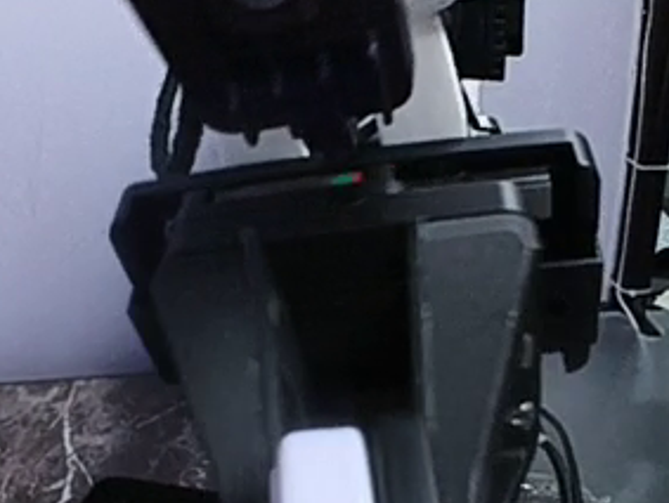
The picture puts the point at [537, 15] at a depth of 675 millimetres.
The picture puts the point at [660, 357] at a depth of 691 millimetres.
The picture puts the point at [62, 90] at a depth of 655 millimetres.
The picture puts the point at [313, 15] at a depth of 120 millimetres.
The picture puts the point at [549, 22] at a depth of 677 millimetres.
The picture puts the point at [190, 48] at a depth of 124 millimetres.
The Euclidean distance from the point at [296, 490] to the point at [190, 48] measures 70 millimetres.
